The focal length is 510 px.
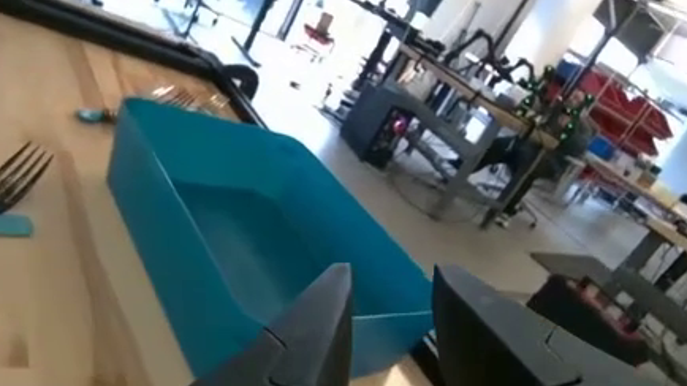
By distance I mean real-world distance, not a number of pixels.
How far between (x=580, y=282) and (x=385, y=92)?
1.98 meters

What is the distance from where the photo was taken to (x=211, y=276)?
0.28 metres

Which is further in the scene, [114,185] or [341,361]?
[114,185]

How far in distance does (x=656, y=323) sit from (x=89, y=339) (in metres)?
3.28

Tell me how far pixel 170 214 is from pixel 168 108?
14.9 cm

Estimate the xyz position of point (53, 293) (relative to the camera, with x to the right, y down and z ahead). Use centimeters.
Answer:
(-15.9, 5.5, 28.3)

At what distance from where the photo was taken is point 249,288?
39.2 centimetres

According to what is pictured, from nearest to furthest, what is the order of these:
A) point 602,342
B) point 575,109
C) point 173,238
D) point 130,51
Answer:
1. point 173,238
2. point 130,51
3. point 602,342
4. point 575,109

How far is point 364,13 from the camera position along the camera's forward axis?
415.8 centimetres

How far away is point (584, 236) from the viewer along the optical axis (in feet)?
15.74

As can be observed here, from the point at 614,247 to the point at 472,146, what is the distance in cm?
204.6

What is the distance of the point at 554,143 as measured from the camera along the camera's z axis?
348.7 centimetres

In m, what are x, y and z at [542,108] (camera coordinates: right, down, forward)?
(1.399, -0.594, 3.602)

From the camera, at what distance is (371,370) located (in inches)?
14.18

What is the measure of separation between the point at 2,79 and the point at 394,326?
383 mm

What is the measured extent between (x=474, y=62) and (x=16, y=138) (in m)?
4.04

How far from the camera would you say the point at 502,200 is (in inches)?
161.52

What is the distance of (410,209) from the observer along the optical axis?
11.624 feet

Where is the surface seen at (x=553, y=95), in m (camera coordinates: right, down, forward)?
(1.526, -0.706, 3.719)

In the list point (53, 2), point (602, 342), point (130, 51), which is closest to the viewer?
point (53, 2)

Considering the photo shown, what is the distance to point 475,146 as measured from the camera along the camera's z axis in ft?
11.89

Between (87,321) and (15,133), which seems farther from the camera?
(15,133)

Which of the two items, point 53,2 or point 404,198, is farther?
point 404,198
